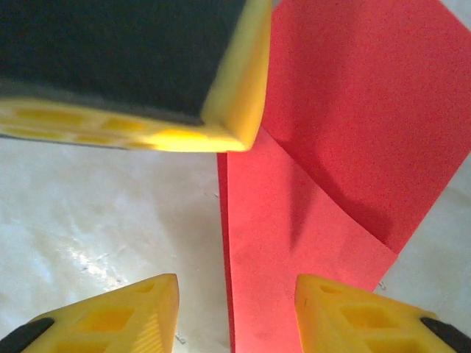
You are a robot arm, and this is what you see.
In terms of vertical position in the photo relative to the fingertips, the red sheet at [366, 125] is further up.
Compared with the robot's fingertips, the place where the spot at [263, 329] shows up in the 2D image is lower.
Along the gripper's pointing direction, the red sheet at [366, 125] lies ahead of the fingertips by 5.7 centimeters.
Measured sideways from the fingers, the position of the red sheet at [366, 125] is 5.8 centimeters right.
